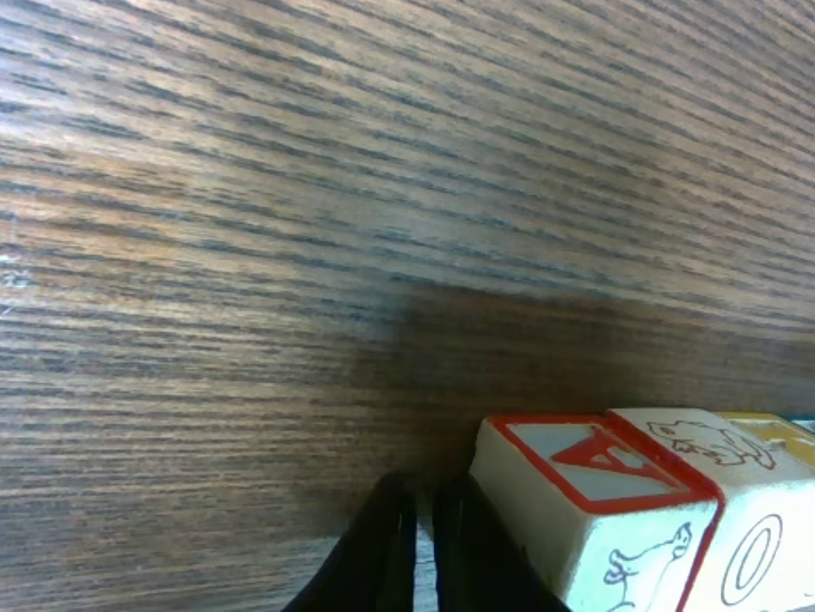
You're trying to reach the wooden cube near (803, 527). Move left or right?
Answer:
right
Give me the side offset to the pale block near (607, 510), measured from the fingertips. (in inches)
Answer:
1.0 inches to the right
